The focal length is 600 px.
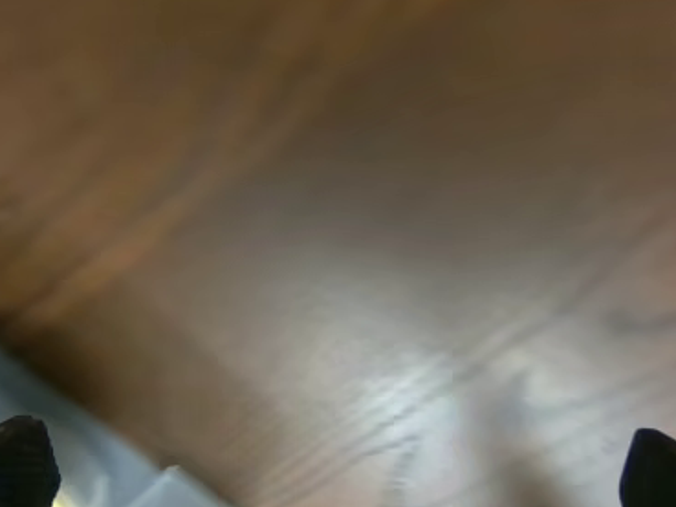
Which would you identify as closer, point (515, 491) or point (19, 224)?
point (19, 224)

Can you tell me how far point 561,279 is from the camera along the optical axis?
0.30 m

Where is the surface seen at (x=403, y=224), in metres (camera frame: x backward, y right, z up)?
(-0.293, 0.032, 0.014)

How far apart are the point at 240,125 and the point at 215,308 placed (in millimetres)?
95

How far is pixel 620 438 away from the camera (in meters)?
0.33

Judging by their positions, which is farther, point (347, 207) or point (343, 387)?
point (343, 387)

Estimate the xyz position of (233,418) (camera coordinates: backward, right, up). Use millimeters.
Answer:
(-329, -58, -92)

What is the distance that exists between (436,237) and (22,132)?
205 millimetres

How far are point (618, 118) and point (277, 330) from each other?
195mm

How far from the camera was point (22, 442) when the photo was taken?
0.09 m

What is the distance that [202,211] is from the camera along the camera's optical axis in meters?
0.29

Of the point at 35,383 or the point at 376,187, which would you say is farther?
the point at 35,383

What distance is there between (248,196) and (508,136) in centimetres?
12.7

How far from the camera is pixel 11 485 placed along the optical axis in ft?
0.28

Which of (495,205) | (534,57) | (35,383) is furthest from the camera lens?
(35,383)

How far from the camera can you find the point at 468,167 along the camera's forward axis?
0.28 metres

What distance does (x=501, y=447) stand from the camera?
0.34 m

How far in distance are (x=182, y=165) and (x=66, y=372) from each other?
134 millimetres

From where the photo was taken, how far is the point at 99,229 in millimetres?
294

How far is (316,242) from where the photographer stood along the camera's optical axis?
11.65 inches

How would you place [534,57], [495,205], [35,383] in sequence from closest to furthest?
[534,57] < [495,205] < [35,383]

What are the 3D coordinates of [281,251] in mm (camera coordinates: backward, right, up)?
(-298, -28, 1)

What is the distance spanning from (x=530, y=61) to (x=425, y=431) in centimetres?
20.0
